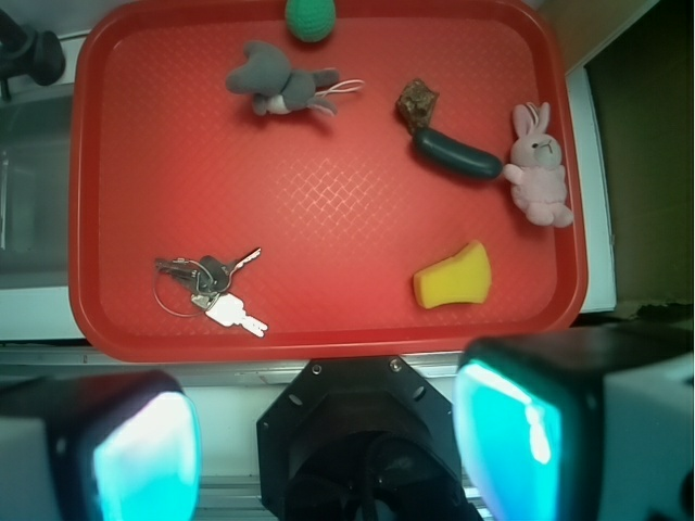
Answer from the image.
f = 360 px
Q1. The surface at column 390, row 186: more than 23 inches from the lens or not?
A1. no

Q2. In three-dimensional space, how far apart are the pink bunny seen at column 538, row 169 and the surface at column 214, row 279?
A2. 10.5 inches

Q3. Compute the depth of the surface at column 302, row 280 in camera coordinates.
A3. 11.3 inches

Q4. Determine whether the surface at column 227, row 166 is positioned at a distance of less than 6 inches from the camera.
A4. no

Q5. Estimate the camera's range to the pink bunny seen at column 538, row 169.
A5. 10.6 inches

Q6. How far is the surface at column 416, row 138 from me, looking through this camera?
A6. 11.1 inches

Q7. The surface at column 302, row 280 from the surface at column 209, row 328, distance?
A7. 3.3 inches

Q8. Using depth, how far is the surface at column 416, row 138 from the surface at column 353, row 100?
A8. 2.5 inches

